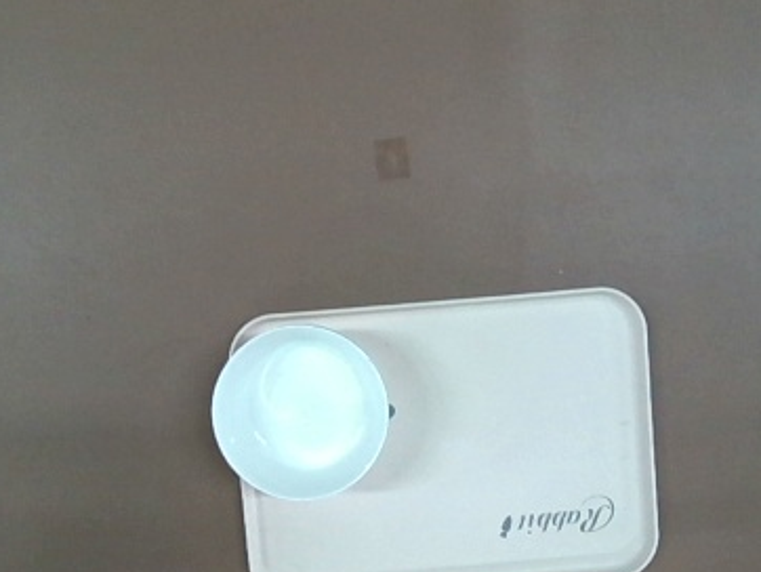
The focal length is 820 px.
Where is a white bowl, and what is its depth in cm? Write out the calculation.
Position in the image: (301, 398)
Opposite edges: (213, 413), (387, 413)
Apparent size = 387 - 213 = 174 px
Real size: about 12.0 cm
Distance from the camera = focal length * real size / apparent size = 820 * 12.0 / 174 = 56.6 cm
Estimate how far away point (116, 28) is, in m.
0.583
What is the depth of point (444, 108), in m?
0.588
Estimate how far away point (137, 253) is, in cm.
59.5
